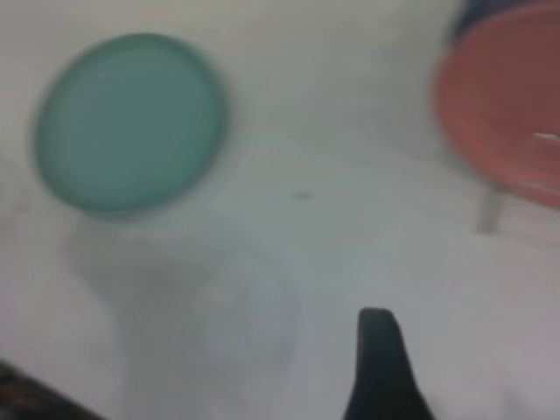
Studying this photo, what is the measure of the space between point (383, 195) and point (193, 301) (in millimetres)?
188

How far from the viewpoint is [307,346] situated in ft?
1.392

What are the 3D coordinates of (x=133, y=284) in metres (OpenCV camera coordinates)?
(-0.128, 0.064, 0.483)

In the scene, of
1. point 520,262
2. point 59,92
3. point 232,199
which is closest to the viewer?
point 520,262

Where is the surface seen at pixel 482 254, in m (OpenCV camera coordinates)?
(0.162, 0.031, 0.418)

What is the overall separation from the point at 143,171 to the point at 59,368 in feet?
0.637

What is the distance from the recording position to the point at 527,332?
1.278ft

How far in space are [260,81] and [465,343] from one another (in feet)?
1.003

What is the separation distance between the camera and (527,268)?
1.334 ft

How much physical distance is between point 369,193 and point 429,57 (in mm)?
146

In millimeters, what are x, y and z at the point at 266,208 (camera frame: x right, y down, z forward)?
(-8, -5, 477)

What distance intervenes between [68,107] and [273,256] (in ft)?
0.933

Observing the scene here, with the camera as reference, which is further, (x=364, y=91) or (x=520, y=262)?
(x=364, y=91)

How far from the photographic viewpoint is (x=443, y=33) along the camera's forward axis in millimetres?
500

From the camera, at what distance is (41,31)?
63.2 centimetres

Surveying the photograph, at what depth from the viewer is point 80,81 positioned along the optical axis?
0.573m

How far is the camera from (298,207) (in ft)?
1.543

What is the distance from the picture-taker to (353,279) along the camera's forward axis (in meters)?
0.435

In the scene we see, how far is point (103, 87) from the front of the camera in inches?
22.24

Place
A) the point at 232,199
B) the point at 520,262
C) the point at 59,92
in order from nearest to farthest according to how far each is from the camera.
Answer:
the point at 520,262 < the point at 232,199 < the point at 59,92

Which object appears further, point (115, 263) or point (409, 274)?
point (115, 263)

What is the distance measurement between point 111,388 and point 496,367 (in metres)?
0.307

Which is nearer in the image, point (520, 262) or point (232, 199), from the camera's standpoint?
point (520, 262)
